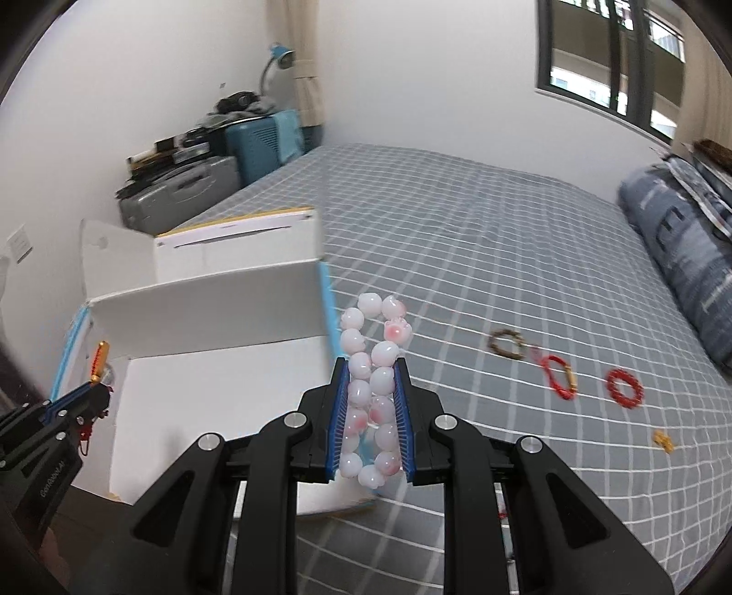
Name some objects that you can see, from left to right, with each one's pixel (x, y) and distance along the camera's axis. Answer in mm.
- gray tool case: [184, 192]; 726 mm
- white cardboard box: [223, 327]; 317 mm
- brown bead bracelet: [518, 338]; 376 mm
- red cord bracelet: [566, 394]; 290 mm

